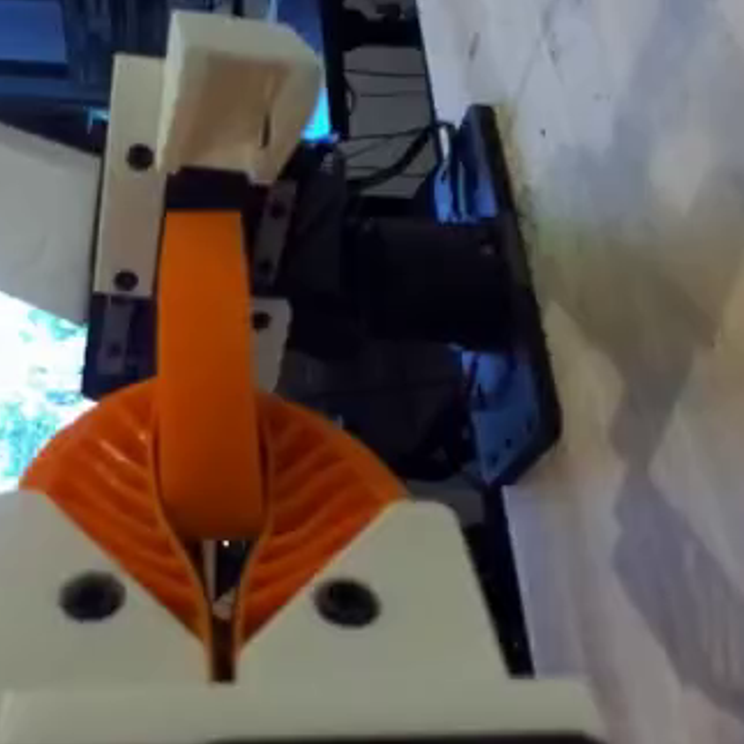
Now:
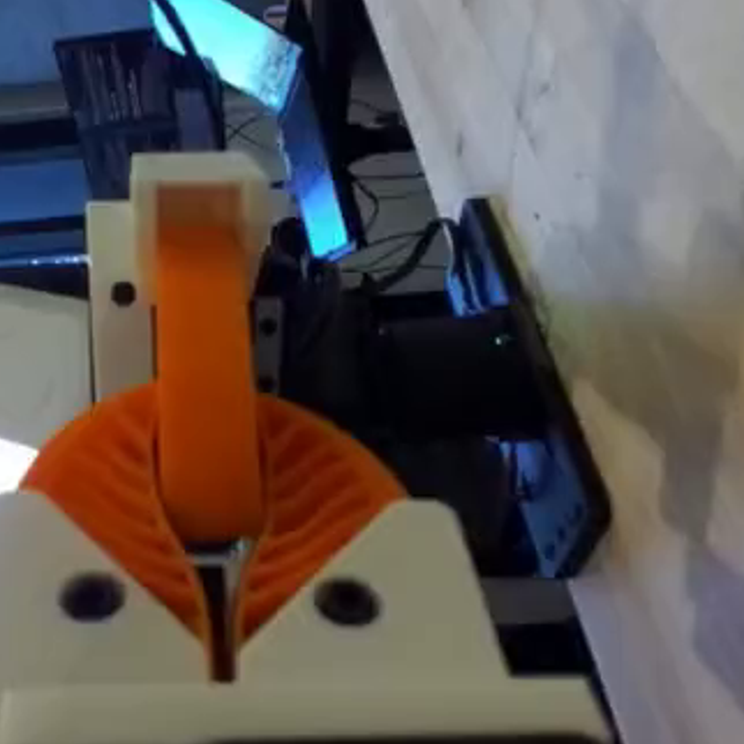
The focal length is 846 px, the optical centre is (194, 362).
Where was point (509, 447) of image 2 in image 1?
[472, 356]
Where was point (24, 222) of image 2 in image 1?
out of view
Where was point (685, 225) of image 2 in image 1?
[699, 162]
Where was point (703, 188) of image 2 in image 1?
[727, 127]
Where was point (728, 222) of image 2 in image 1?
out of view
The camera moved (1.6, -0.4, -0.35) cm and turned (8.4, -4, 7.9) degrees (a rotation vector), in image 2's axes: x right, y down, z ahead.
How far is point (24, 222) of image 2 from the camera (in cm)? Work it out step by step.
Match in image 1: out of view, so can't triangulate
Estimated depth ≈ 373.5 cm
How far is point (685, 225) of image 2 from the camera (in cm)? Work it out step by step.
Match in image 1: (699, 162)
Lens distortion: small
Corrected for the turn = (699, 162) rotated by (-8.4, 4, -7.9) degrees = (741, 211)
Shift in x = 741 - 685 = 56 px
Pixels from centre = 741 - 194 = 547 px
Depth = (focal length · move right - pixels from centre · move ahead) / shift = (846 · 1.6 - 547 · (-0.35)) / 56 = (1353.6 - (-191.45)) / 56 = 1545.05 / 56 = 27.6 cm
